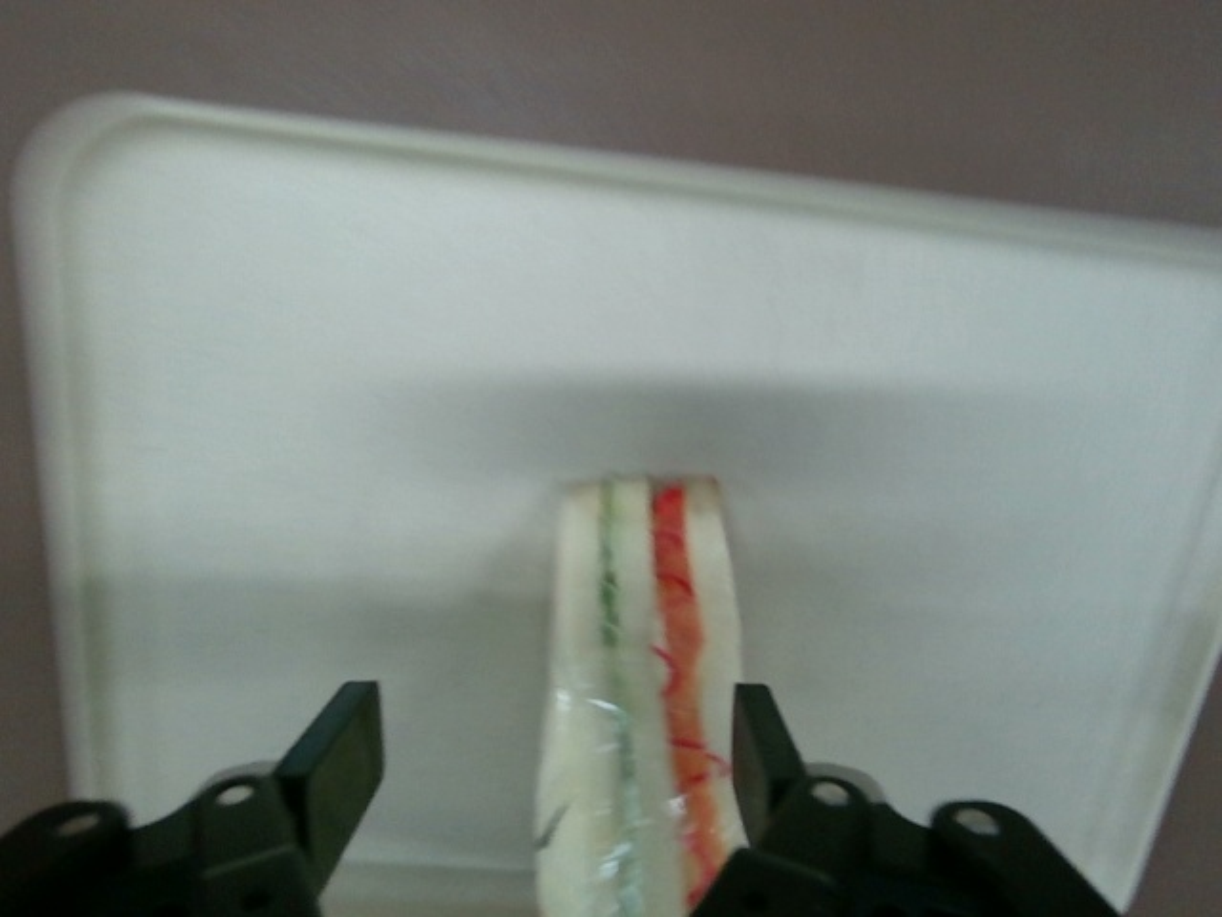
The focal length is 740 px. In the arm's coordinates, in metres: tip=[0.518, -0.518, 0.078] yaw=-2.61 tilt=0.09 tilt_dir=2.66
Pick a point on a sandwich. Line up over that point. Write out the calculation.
Sandwich: pixel (646, 650)
Going straight down, the gripper lands at: (565, 597)
Gap right in the image ≈ 0.022 m
Gap up in the image ≈ -0.008 m
Image right, in the arm's axes = (cos(yaw), sin(yaw)) = (cos(-2.61), sin(-2.61)) = (-0.862, -0.507)
Image up, in the arm's axes = (-sin(yaw), cos(yaw)) = (0.507, -0.862)
Move = gap right · image right + gap up · image up = 0.022 · (-0.862, -0.507) + (-0.008) · (0.507, -0.862) = (-0.023, -0.004) m
New position = tip + move = (0.518, -0.518) + (-0.023, -0.004) = (0.495, -0.522) m
Distance to move = √((-0.023)² + (-0.004)²) = 0.023 m
Lined up before the move (within 0.02 m)? 0.023 ≥ 0.02, so no
